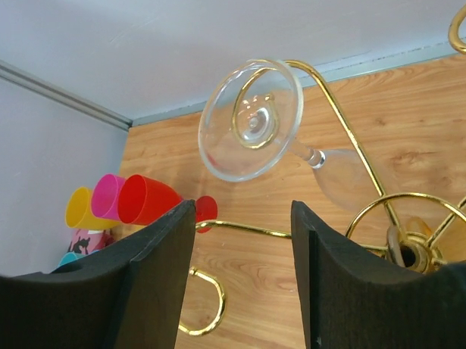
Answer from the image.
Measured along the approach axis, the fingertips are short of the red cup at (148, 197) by 8 inches.
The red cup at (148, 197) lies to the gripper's left.
